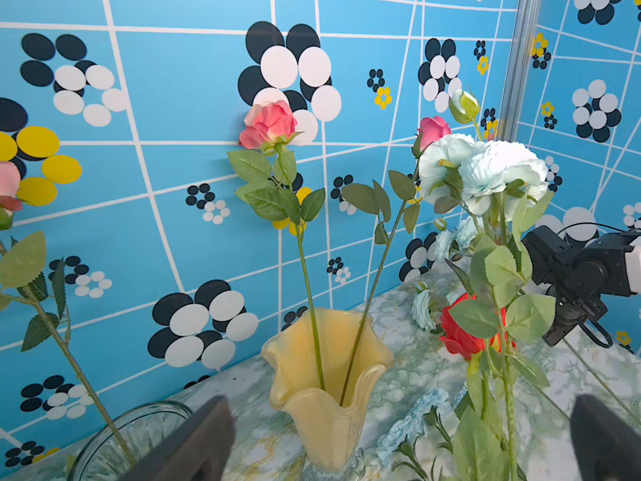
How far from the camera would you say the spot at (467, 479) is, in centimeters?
26.2 cm.

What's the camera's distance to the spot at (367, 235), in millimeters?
760 mm.

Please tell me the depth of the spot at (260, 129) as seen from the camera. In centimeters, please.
49.3 cm.

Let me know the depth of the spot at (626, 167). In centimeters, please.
58.9 cm.

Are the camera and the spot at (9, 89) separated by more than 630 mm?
No.

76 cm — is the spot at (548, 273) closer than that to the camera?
Yes.

